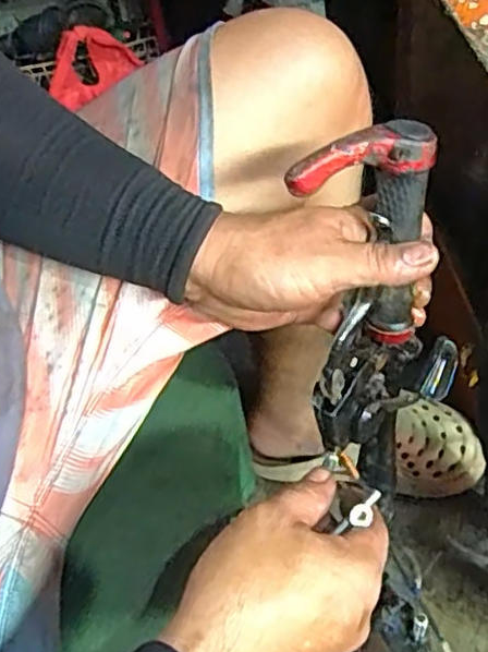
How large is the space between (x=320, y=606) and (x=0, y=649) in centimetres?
17.7

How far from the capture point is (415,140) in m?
0.364

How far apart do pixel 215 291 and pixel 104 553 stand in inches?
9.47

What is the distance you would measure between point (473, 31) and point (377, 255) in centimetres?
34.1

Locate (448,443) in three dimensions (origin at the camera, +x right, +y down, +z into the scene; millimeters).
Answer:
(237, 134, 812)

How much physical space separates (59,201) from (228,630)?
0.814 feet

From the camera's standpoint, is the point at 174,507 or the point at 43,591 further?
the point at 174,507

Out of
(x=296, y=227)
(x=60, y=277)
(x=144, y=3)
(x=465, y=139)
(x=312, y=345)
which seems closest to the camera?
(x=296, y=227)

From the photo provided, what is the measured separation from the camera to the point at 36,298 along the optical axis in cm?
45.1

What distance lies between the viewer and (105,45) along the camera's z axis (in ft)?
3.851

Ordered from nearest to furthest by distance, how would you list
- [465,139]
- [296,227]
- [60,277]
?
[296,227], [60,277], [465,139]

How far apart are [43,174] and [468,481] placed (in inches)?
24.02

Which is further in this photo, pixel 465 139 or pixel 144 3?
pixel 144 3

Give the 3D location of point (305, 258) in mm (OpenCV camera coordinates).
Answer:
(33, -36, 372)

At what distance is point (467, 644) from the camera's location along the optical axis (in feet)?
2.467

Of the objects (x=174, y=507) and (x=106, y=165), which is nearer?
(x=106, y=165)

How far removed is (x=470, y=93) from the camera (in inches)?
32.84

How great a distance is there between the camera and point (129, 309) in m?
0.463

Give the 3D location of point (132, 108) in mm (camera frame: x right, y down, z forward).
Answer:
(-78, -151, 476)

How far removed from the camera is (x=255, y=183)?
48.3cm

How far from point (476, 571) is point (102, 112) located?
63.0cm

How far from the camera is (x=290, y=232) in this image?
380 millimetres

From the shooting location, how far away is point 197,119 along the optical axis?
468 millimetres
